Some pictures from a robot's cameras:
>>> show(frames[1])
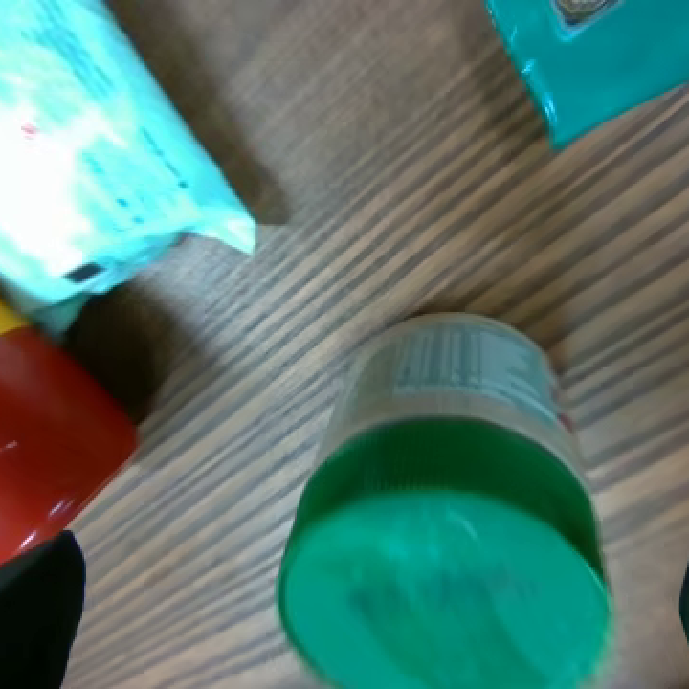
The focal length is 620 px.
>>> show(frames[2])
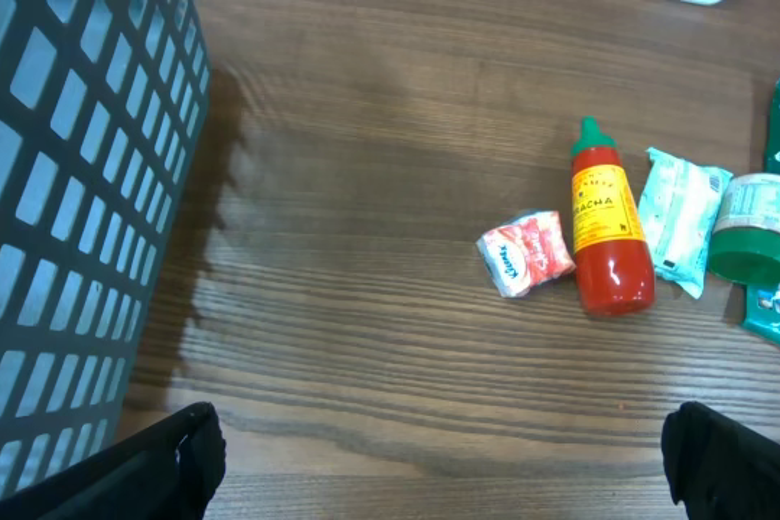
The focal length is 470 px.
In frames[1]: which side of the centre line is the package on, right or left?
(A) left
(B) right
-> (A)
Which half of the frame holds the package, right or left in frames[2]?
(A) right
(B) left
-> (A)
